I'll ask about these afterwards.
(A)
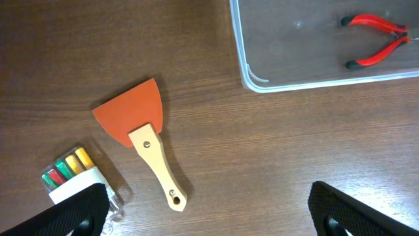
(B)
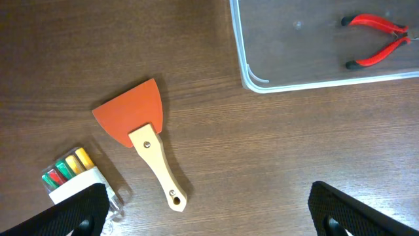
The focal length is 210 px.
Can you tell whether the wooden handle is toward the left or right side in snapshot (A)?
left
